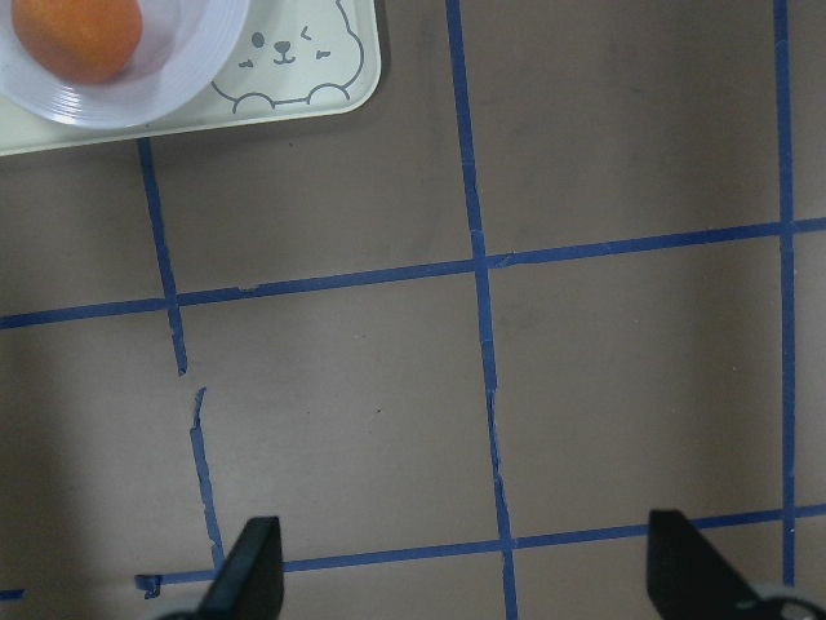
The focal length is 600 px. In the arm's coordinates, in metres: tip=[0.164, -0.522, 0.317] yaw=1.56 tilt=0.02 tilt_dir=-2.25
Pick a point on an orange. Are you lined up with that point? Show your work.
Orange: at (76, 31)
Going straight down, the gripper lands at: (437, 342)
Error right in the image ≈ -0.231 m
Error up in the image ≈ 0.219 m
Image right, in the arm's axes = (cos(yaw), sin(yaw)) = (cos(1.56), sin(1.56)) = (0.011, 1.000)
Image up, in the arm's axes = (-sin(yaw), cos(yaw)) = (-1.000, 0.011)
Move = error right × image right + error up × image up = -0.231 × (0.011, 1.000) + 0.219 × (-1.000, 0.011) = (-0.222, -0.229) m
New position = tip + move = (0.164, -0.522) + (-0.222, -0.229) = (-0.058, -0.751) m
Distance to move = √((-0.222)² + (-0.229)²) = 0.319 m
Lined up (within 0.02 m)? 0.319 ≥ 0.02, so no
